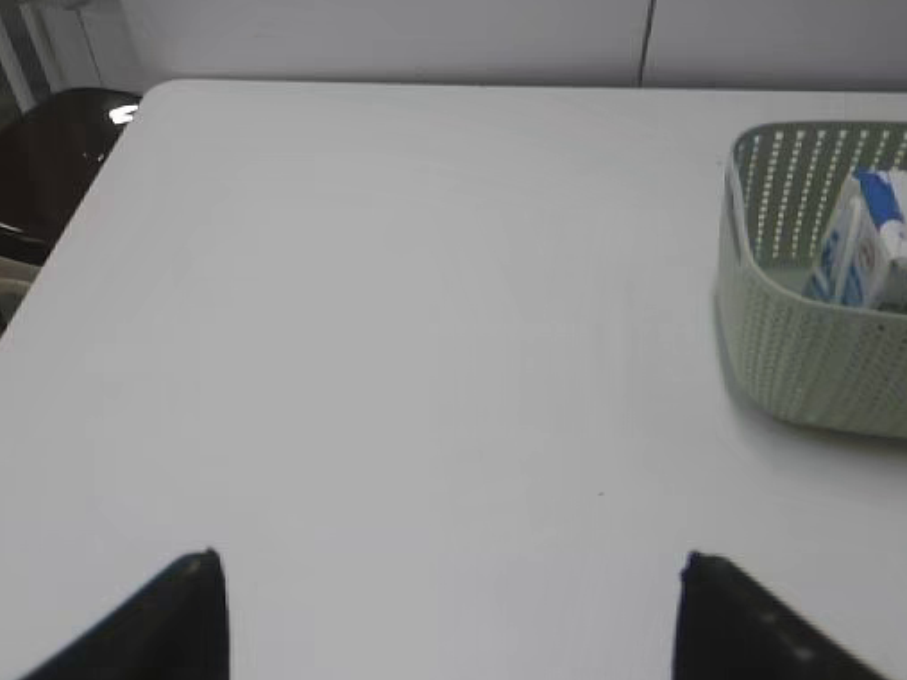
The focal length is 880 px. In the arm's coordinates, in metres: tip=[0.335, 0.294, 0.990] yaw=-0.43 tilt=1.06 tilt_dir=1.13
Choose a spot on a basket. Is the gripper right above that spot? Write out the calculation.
Basket: at (857, 365)
Going straight down, the gripper lands: below the image
Gap right in the image: about 0.176 m
Gap up in the image: about 0.191 m
Image right, in the arm's axes = (cos(yaw), sin(yaw)) = (cos(-0.43), sin(-0.43)) = (0.909, -0.417)
Image up, in the arm's axes = (-sin(yaw), cos(yaw)) = (0.417, 0.909)
Move = gap right * image right + gap up * image up = 0.176 * (0.909, -0.417) + 0.191 * (0.417, 0.909) = (0.240, 0.100) m
New position = tip + move = (0.335, 0.294) + (0.240, 0.100) = (0.575, 0.394) m
Length of the move = sqrt(0.240^2 + 0.100^2) = 0.260 m
Lined up (within 0.02 m)? 0.260 >= 0.02, so no
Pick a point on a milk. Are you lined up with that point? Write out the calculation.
Milk: at (900, 244)
Going straight down, the gripper lands: below the image
Gap right in the image: about 0.195 m
Gap up in the image: about 0.232 m
Image right, in the arm's axes = (cos(yaw), sin(yaw)) = (cos(-0.43), sin(-0.43)) = (0.909, -0.417)
Image up, in the arm's axes = (-sin(yaw), cos(yaw)) = (0.417, 0.909)
Move = gap right * image right + gap up * image up = 0.195 * (0.909, -0.417) + 0.232 * (0.417, 0.909) = (0.274, 0.130) m
New position = tip + move = (0.335, 0.294) + (0.274, 0.130) = (0.609, 0.424) m
Length of the move = sqrt(0.274^2 + 0.130^2) = 0.303 m
Lined up (within 0.02 m)? 0.303 >= 0.02, so no
